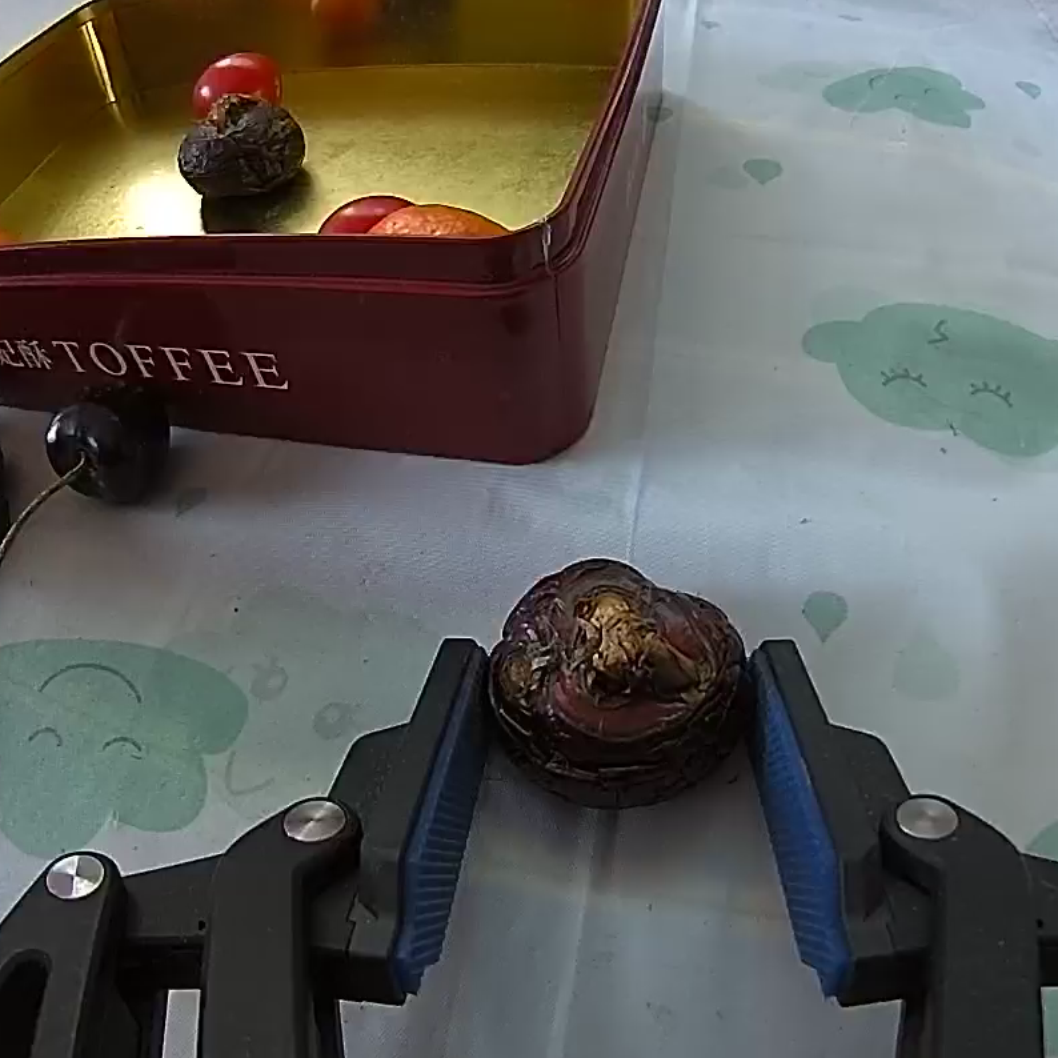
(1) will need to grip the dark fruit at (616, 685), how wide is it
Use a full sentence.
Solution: The real width of the dark fruit at (616, 685) is roughly 3.6 centimetres.
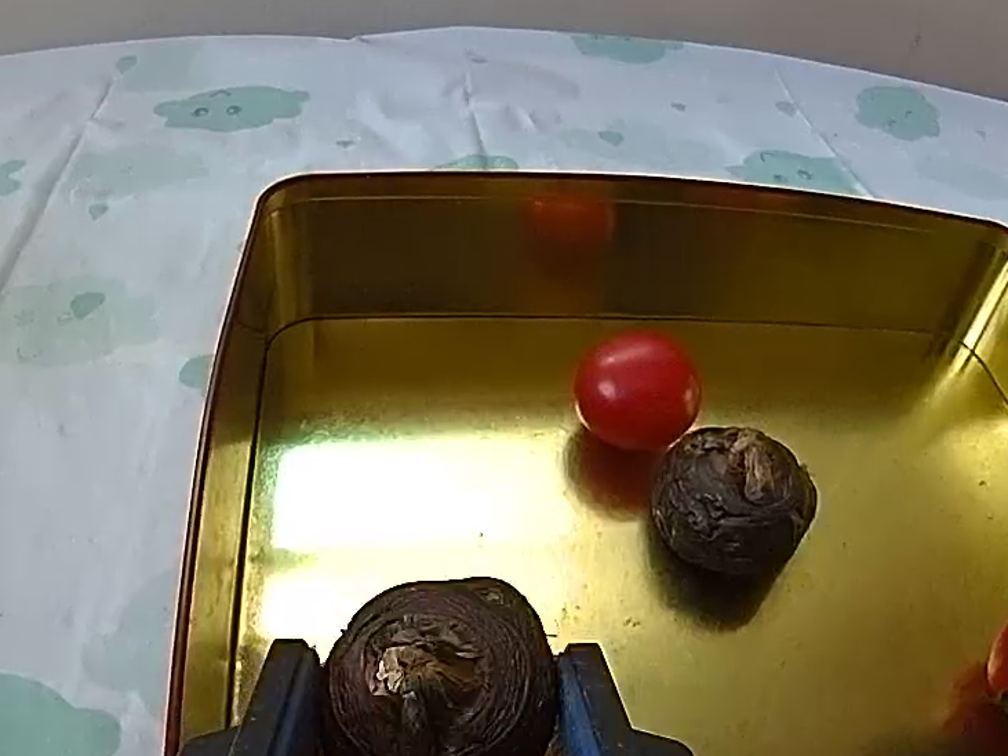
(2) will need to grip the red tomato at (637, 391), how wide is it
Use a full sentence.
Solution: The real width of the red tomato at (637, 391) is roughly 3.1 centimetres.
